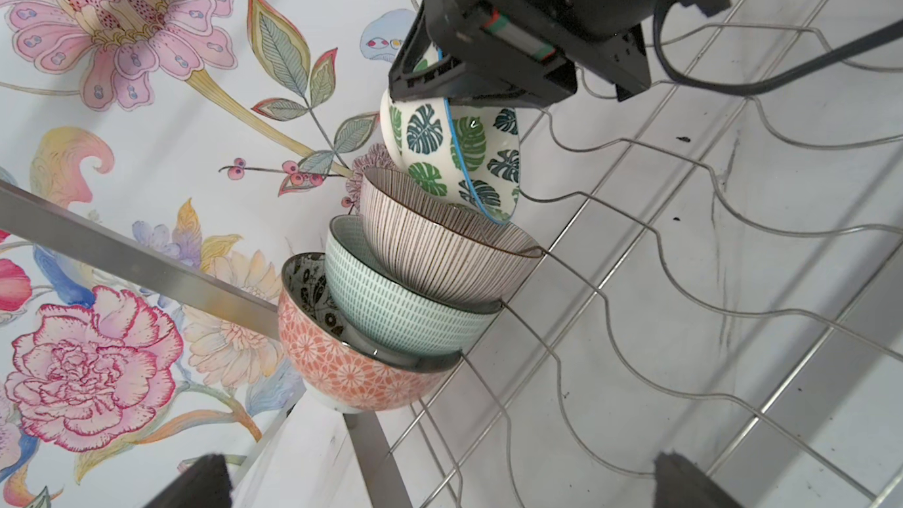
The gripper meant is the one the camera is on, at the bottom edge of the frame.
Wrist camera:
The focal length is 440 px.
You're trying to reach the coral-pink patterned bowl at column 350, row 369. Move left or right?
left
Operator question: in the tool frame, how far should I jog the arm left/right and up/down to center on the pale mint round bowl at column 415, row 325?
0.011 metres left, 0.051 metres down
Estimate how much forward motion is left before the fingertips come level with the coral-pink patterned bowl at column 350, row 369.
0.105 metres
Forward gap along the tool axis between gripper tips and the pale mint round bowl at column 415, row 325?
0.117 metres
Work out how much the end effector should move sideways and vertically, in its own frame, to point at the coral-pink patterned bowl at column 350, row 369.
0.043 metres left, 0.066 metres down
